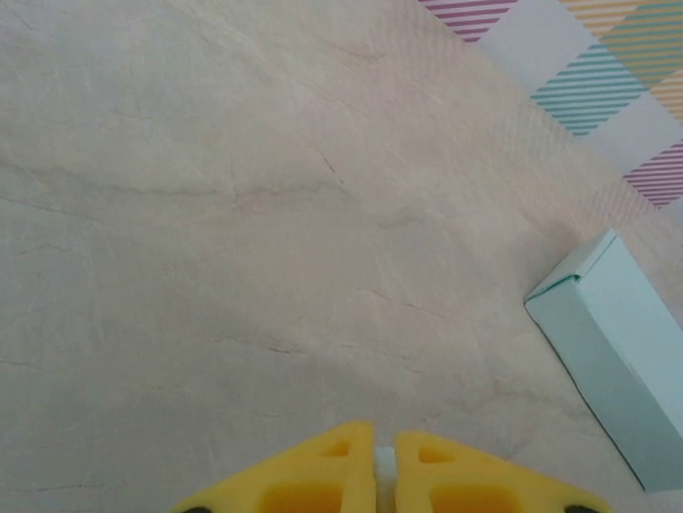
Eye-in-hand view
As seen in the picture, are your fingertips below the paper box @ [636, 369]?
Yes.
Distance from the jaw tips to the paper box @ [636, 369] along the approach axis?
Approx. 18.6 centimeters.
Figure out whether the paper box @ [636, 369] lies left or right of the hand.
Right.
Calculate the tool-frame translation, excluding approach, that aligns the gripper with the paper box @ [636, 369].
Right 15.8 centimeters, down 12.7 centimeters.
